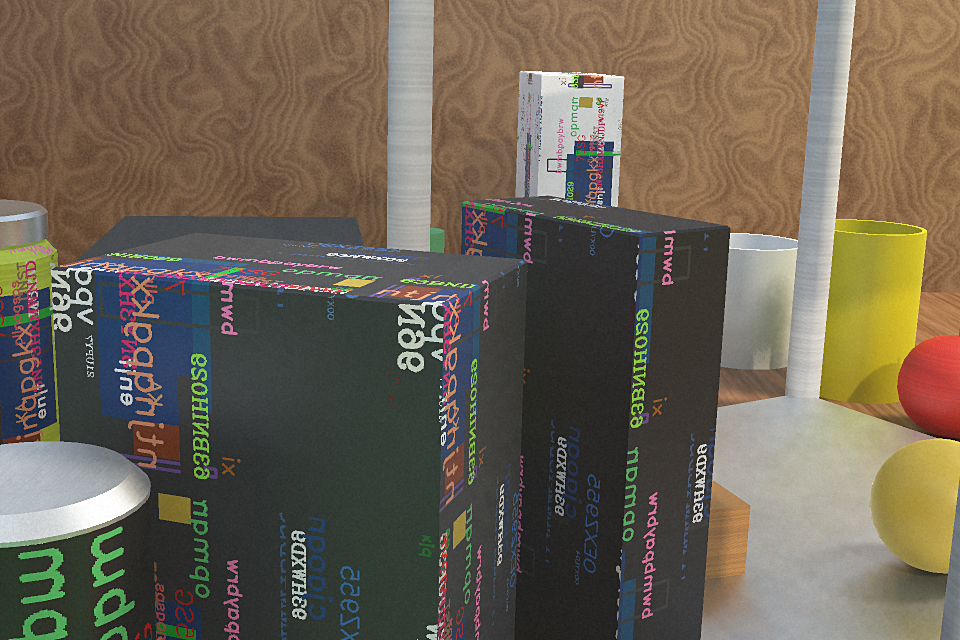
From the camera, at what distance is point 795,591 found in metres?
0.486

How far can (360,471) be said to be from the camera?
268mm

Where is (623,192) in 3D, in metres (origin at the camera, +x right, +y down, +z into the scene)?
(0.142, -0.127, 1.177)

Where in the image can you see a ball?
[918, 502]

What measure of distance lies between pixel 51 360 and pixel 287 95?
65.2 cm

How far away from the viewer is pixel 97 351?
11.21 inches

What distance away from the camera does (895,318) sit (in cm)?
78.9

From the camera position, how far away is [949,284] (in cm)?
119.9

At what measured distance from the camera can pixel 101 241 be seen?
82.8cm

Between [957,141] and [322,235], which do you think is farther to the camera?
[957,141]

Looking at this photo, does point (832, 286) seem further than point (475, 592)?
Yes

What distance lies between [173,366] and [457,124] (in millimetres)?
907

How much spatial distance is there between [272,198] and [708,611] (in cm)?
80.4

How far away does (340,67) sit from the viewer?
3.768ft

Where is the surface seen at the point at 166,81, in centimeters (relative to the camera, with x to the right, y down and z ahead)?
(-30.4, -23.1, 115.0)

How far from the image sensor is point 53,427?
55.2 cm

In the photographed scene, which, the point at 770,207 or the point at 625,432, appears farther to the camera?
the point at 770,207

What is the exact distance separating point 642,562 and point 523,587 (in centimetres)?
5.4
